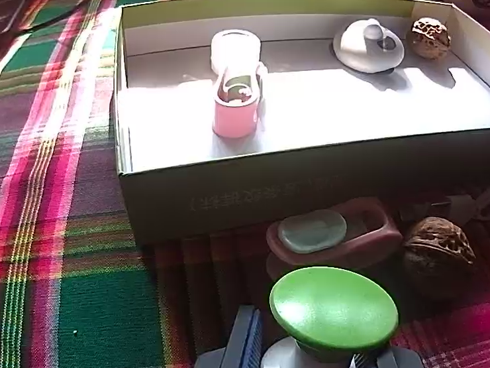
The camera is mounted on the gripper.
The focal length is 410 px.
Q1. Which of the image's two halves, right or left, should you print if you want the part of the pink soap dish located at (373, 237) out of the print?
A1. Left.

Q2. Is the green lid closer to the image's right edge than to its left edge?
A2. Yes.

